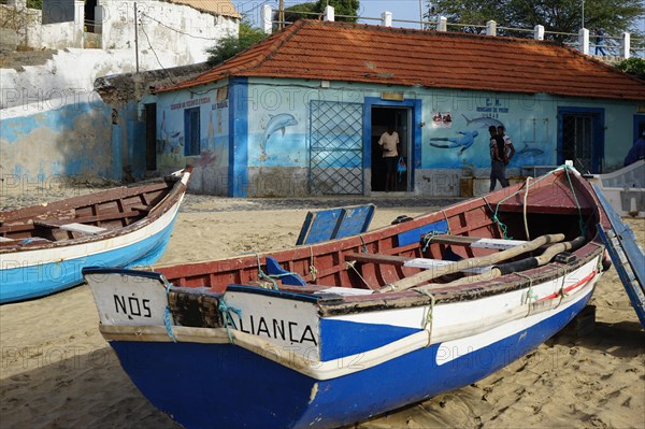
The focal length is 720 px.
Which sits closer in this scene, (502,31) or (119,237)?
(119,237)

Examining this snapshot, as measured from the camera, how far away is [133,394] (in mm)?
5289

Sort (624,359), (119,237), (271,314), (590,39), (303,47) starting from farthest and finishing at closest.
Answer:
(590,39), (303,47), (119,237), (624,359), (271,314)

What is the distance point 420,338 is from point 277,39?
15172 millimetres

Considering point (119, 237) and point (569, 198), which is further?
point (119, 237)

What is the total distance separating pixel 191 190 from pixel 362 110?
474cm

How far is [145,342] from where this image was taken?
13.4 feet

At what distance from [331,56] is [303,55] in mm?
747

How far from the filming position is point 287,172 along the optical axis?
16.8 metres

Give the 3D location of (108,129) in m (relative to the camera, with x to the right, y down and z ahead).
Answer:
(-5.82, -2.30, 19.61)

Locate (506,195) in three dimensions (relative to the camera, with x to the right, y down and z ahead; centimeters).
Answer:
(191, -20, 750)

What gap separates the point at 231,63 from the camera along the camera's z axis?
17.8m

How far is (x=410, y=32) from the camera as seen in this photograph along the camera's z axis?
65.9 feet

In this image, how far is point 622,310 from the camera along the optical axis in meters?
7.35

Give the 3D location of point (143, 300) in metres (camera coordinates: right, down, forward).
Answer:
(-1.00, 0.48, 4.04)

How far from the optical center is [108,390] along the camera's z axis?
212 inches

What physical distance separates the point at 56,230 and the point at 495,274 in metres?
6.18

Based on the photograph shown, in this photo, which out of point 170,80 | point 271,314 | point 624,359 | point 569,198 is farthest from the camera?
point 170,80

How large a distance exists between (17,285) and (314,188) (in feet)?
31.8

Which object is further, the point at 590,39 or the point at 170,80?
the point at 590,39

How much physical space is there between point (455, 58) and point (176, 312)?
17040 millimetres

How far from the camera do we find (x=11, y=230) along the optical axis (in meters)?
8.97

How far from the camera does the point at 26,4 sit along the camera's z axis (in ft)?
92.4
